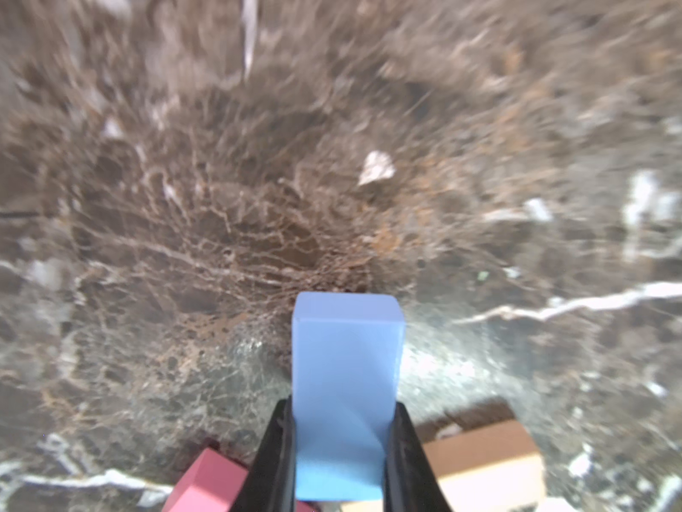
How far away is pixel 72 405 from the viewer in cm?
10.9

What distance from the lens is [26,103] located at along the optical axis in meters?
0.080

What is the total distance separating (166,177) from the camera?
3.38 inches

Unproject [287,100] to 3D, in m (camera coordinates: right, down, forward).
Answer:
(-0.015, -0.041, 0.081)

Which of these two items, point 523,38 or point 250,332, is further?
point 250,332

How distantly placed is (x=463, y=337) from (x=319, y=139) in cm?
8.0

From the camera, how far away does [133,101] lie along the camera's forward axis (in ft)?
0.263

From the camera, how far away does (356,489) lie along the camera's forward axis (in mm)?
90

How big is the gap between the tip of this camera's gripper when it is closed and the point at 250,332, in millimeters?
41

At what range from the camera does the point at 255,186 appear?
0.286ft

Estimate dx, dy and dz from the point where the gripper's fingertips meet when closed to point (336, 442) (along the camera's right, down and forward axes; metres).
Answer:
(-0.001, 0.001, -0.012)

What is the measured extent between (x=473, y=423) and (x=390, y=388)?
0.060m

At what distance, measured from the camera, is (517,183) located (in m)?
0.088

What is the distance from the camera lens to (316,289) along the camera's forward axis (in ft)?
0.318

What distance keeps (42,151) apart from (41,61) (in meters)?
0.023

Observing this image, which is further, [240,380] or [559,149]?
[240,380]

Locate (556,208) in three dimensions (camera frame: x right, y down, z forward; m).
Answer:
(0.068, -0.014, 0.090)

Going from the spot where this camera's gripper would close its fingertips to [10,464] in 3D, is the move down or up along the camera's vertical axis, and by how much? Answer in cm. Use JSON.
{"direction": "down", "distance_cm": 3.0}

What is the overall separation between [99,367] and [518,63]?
6.49 inches

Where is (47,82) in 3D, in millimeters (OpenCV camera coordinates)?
(-81, -45, 78)

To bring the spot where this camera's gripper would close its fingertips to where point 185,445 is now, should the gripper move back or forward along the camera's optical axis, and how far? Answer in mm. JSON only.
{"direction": "forward", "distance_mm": 19}

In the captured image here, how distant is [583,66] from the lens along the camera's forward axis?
7.9 cm

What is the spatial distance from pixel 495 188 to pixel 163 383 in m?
0.132

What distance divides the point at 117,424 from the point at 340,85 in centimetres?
14.1

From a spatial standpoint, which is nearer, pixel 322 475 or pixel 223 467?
pixel 322 475
